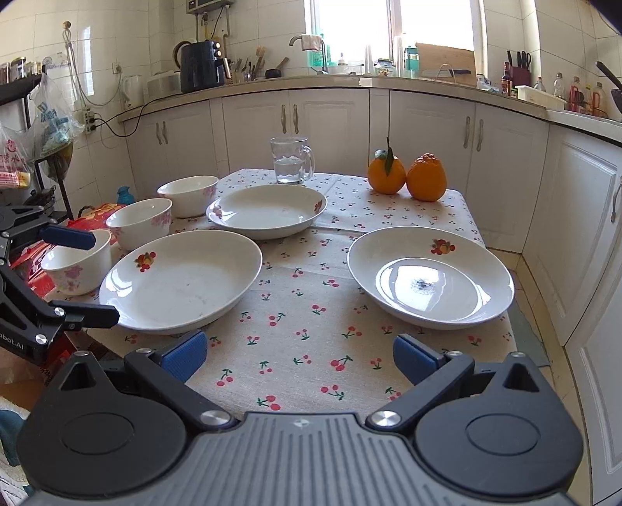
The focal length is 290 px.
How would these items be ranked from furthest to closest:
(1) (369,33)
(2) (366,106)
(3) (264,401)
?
(1) (369,33)
(2) (366,106)
(3) (264,401)

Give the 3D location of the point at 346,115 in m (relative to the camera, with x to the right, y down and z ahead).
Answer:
(0.195, -0.669, 1.141)

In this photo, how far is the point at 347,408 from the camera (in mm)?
182

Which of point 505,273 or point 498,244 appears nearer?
point 505,273

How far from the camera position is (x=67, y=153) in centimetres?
93.5

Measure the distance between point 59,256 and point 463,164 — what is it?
4.486 ft

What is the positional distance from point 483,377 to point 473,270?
10.11 inches

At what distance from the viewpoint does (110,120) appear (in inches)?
54.62

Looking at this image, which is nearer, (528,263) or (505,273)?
(505,273)

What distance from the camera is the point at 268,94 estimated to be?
118.9 centimetres

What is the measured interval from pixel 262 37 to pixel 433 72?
1071 mm

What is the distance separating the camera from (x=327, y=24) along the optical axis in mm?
1332

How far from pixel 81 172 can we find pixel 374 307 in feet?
6.17

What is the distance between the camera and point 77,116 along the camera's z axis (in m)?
1.16

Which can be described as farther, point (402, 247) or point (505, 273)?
point (402, 247)

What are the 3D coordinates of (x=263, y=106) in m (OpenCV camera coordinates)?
(-0.183, -0.772, 1.231)

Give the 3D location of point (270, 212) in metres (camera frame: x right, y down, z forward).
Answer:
(-0.052, -0.091, 0.475)

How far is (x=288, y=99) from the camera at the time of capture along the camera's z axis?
1.18 metres

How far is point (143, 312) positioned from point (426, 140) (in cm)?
122.4

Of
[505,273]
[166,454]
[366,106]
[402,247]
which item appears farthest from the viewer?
[366,106]

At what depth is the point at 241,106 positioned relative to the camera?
1260 millimetres

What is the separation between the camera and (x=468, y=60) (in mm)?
1092

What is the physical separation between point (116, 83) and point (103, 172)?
627 mm
